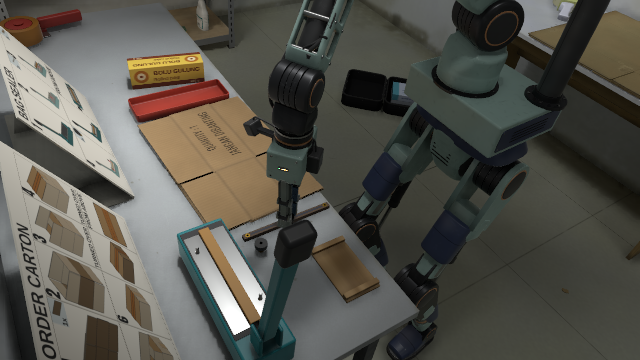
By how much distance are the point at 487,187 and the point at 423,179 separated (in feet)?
3.852

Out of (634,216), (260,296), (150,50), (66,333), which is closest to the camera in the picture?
(66,333)

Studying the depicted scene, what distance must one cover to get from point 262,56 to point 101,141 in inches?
80.42

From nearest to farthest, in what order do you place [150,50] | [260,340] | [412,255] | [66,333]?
[66,333], [260,340], [150,50], [412,255]

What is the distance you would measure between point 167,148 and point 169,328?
474mm

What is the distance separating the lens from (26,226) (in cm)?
66.0

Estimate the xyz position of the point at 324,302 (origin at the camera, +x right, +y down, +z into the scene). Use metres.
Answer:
(0.008, 0.231, 0.902)

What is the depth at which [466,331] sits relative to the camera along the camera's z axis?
1.749 metres

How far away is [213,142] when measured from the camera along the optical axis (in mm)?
1186

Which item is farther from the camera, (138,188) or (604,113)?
(604,113)

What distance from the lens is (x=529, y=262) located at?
2.017 metres

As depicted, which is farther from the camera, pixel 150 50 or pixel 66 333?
pixel 150 50

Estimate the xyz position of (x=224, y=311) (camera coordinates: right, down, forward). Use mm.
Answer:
(-158, 217, 793)

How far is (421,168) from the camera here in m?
1.363

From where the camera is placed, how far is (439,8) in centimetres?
313.3

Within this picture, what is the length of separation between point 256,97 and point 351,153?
0.672m

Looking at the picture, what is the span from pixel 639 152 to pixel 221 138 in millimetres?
2134

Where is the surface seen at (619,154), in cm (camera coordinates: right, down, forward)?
(151.5, -12.9, 242.5)

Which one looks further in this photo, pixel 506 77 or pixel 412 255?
pixel 412 255

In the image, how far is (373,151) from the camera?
2452 mm

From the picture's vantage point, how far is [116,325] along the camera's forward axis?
0.689 m

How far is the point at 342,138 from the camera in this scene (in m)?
2.505

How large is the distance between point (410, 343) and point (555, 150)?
1.564 metres
